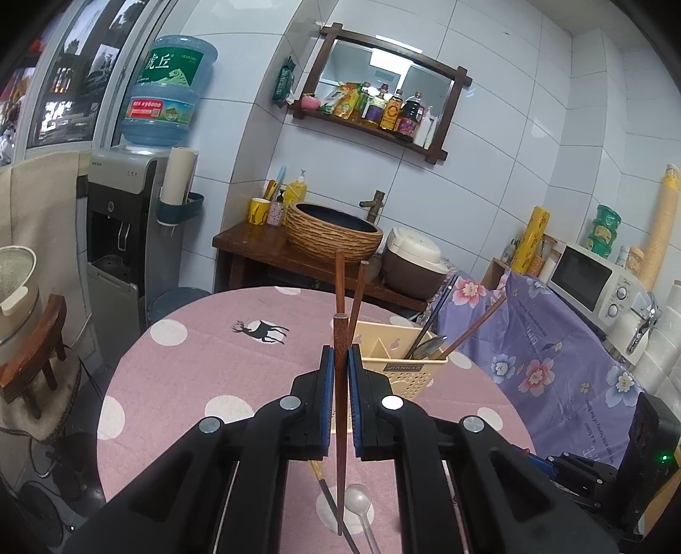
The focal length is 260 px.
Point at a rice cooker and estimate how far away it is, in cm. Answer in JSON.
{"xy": [415, 270], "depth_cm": 82.8}
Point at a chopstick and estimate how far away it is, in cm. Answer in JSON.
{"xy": [315, 464], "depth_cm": 27.2}
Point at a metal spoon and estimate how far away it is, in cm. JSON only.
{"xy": [358, 500], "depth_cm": 24.0}
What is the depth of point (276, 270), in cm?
104.8
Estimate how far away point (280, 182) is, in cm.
115.6
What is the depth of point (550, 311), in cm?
80.0
